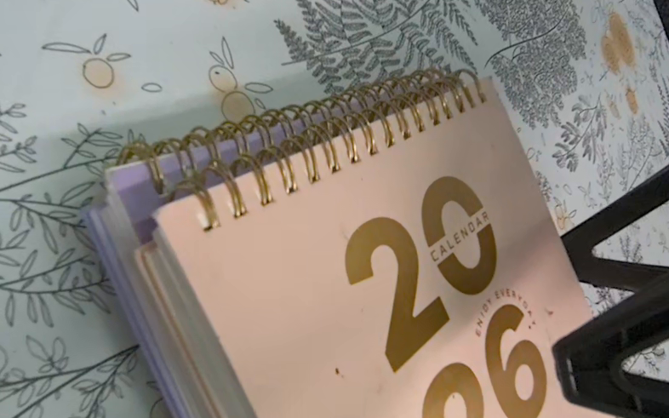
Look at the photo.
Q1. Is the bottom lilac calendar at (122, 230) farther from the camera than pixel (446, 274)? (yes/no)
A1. No.

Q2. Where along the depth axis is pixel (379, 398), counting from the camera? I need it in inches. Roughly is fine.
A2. 6 inches.

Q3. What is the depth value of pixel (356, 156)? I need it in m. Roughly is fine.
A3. 0.16 metres.

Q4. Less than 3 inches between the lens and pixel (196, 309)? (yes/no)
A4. No.

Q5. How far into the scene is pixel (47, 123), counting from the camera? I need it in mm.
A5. 152 millimetres.

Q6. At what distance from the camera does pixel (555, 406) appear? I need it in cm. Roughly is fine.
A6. 19 centimetres.

